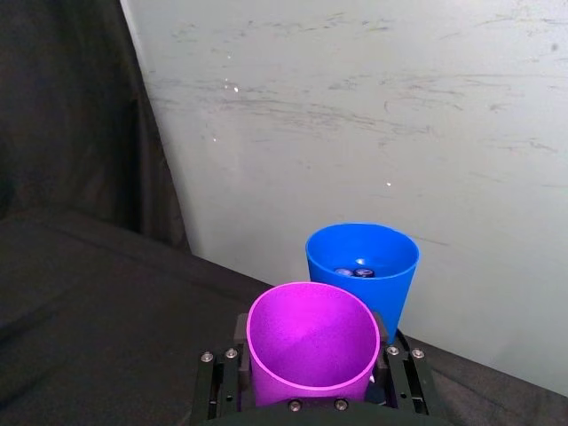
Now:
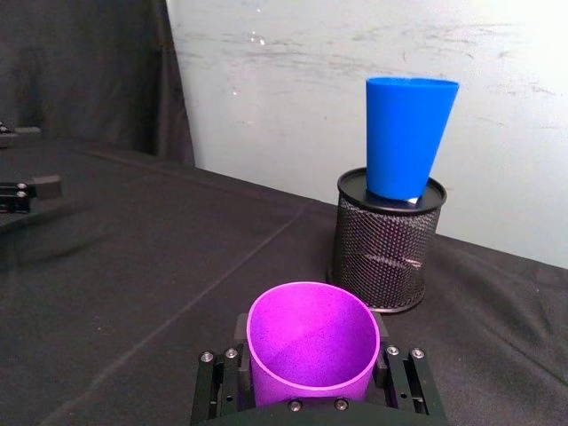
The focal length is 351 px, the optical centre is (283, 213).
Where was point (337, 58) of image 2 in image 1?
[315, 107]
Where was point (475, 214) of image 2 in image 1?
[476, 271]
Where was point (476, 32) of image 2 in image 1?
[462, 83]
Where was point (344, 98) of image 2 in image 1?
[326, 148]
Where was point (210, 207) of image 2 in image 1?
[173, 310]
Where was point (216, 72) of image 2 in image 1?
[193, 118]
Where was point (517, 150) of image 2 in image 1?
[519, 208]
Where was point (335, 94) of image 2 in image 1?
[316, 144]
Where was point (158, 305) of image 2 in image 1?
out of view
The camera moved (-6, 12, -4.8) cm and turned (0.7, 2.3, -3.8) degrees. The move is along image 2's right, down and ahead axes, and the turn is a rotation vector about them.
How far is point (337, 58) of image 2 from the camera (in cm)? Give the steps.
Same point in image 1: (315, 107)
Lens distortion: small
Corrected for the turn = (315, 107) rotated by (-0.7, -2.3, 3.8) degrees = (308, 114)
Shift in y = 114 − 58 = 56 px
Pixels from centre = 114 − 213 = -99 px
Depth = (focal length × move down − pixels from centre × move ahead) ÷ shift = (351 × 12 − (-99) × (-4.8)) ÷ 56 = (4212 − 475.2) ÷ 56 = 3736.8 ÷ 56 = 66.7 cm
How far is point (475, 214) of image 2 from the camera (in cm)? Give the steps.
Same point in image 1: (476, 271)
Lens distortion: small
Corrected for the turn = (476, 271) rotated by (-0.7, -2.3, 3.8) degrees = (454, 286)
Shift in y = 286 − 214 = 72 px
Pixels from centre = 286 − 213 = 73 px
Depth = (focal length × move down − pixels from centre × move ahead) ÷ shift = (351 × 12 − 73 × (-4.8)) ÷ 72 = (4212 − (-350.4)) ÷ 72 = 4562.4 ÷ 72 = 63.4 cm
